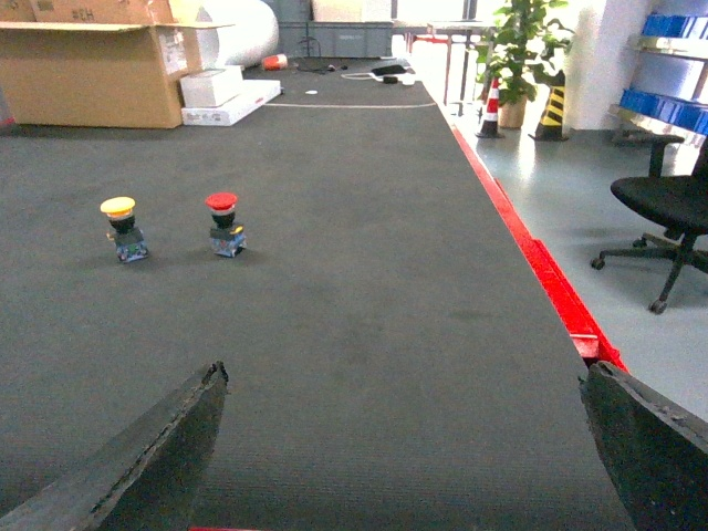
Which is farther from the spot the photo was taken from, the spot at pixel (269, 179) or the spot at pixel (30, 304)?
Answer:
spot at pixel (269, 179)
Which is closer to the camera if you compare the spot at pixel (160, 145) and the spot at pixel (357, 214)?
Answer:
spot at pixel (357, 214)
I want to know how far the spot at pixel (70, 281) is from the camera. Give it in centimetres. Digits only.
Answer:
54.0
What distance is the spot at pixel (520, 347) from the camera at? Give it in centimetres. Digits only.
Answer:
44.2
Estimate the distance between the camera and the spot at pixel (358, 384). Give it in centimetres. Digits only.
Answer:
39.8
